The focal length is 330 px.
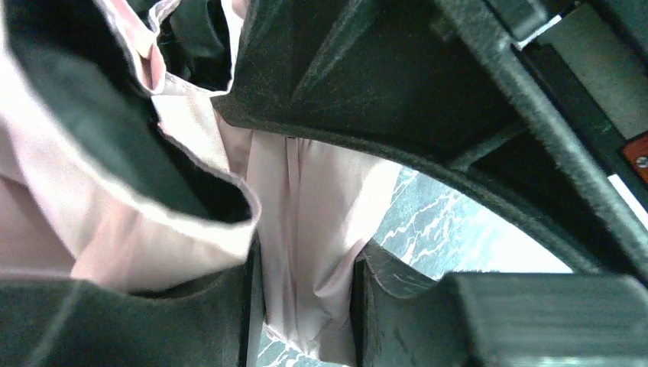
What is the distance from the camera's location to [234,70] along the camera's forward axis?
105 mm

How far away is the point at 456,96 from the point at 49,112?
0.09 metres

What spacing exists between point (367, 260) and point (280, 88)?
0.06 meters

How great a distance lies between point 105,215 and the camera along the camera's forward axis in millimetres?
75

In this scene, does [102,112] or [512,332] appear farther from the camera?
[102,112]

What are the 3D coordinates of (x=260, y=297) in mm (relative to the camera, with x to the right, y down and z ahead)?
(-23, 40, 119)

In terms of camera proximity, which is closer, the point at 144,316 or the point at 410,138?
the point at 144,316

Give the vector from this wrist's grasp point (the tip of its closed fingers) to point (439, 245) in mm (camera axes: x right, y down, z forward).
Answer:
(132, 45, 207)

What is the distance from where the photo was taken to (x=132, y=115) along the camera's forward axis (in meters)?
0.10

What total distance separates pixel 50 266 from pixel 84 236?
41 mm

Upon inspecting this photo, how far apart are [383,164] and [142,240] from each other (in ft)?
0.21

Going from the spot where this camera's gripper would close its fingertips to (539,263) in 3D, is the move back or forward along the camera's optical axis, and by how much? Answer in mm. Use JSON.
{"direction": "forward", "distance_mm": 458}

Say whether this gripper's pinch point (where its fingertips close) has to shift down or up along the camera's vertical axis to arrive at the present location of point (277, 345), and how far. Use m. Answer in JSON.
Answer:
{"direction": "down", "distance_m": 0.077}

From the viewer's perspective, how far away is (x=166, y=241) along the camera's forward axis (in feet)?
0.25

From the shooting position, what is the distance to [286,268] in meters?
0.11

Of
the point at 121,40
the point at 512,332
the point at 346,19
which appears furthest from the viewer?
the point at 121,40

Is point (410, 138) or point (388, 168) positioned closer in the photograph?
point (410, 138)

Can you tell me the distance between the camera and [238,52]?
0.324 feet

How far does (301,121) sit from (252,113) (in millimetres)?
21

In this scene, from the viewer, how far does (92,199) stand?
0.07 meters

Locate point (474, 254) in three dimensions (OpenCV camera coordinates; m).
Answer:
(0.212, 0.095, 0.468)

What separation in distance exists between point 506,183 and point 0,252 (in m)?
0.14

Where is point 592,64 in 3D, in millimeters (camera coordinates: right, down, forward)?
(50, -23, 61)

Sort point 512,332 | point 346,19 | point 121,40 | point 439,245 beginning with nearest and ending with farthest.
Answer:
1. point 512,332
2. point 346,19
3. point 121,40
4. point 439,245

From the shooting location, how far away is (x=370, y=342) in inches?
3.17

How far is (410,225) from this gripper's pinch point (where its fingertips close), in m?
0.17

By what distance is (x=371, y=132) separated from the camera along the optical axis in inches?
3.29
